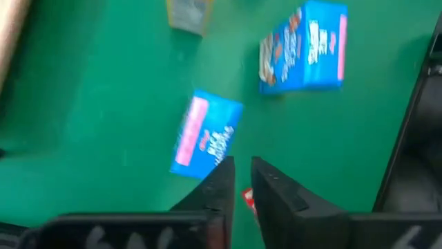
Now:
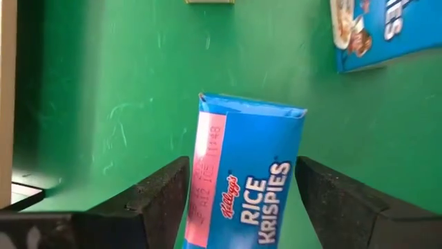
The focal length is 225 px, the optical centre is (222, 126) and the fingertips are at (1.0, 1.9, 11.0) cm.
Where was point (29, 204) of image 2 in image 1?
out of view
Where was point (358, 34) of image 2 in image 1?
[271, 75]
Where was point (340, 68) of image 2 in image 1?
[260, 91]
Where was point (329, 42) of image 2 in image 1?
[256, 74]
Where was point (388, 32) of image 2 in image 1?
[283, 78]
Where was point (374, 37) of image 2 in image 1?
[277, 79]
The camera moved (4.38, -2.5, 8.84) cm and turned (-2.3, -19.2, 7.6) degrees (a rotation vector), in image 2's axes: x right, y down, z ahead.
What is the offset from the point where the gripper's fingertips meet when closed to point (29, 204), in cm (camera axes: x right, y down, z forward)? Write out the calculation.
Match in image 1: out of view, so can't triangulate
Estimated depth ~ 23.3 cm
Right of the camera ~ -20.4 cm
Down from the camera ~ 8.2 cm
Offset = (right, down, depth) - fingertips = (-20.4, 8.2, 23.3) - (1.0, 1.9, 11.0) = (-21.4, 6.3, 12.3) cm
Between the fingers? no
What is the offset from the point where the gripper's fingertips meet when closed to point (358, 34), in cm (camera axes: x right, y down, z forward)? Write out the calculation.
Match in image 1: (271, 75)
Lens distortion: small, but the shift is too small to rely on once the turn is undone
Estimated depth ~ 14.5 cm
Right of the camera ~ 8.9 cm
Down from the camera ~ -6.0 cm
Offset = (right, down, depth) - fingertips = (8.9, -6.0, 14.5) - (1.0, 1.9, 11.0) = (7.9, -7.9, 3.5) cm
Between the fingers? no
